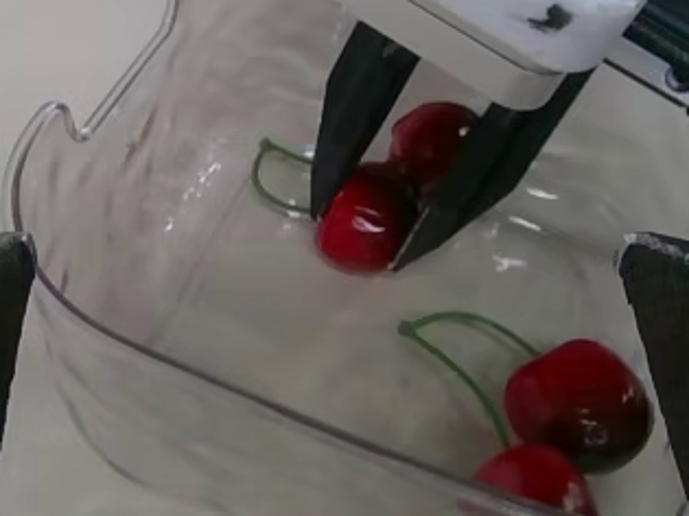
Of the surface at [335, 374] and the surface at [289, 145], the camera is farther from the surface at [289, 145].
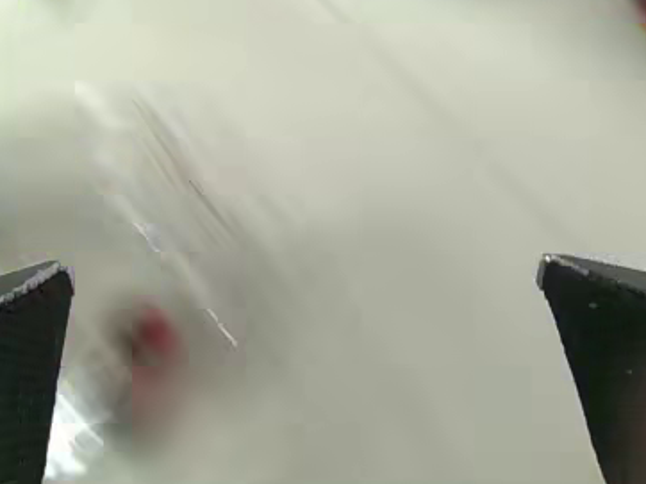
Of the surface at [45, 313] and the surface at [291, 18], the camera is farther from the surface at [291, 18].
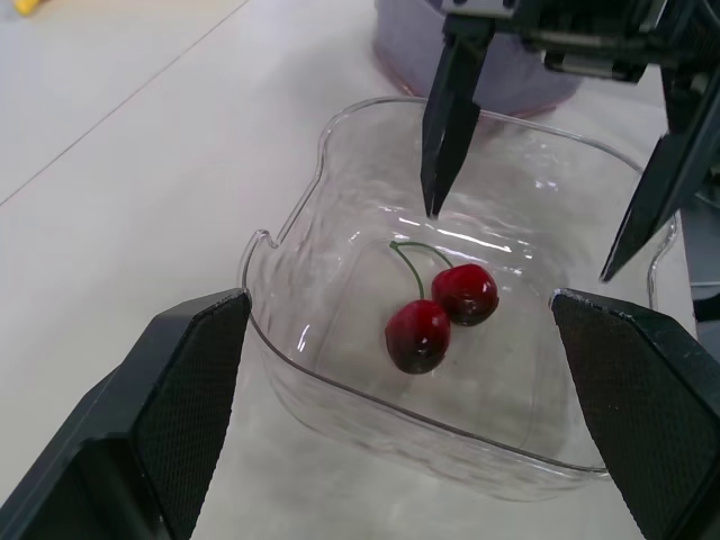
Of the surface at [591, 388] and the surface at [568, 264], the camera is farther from the surface at [568, 264].
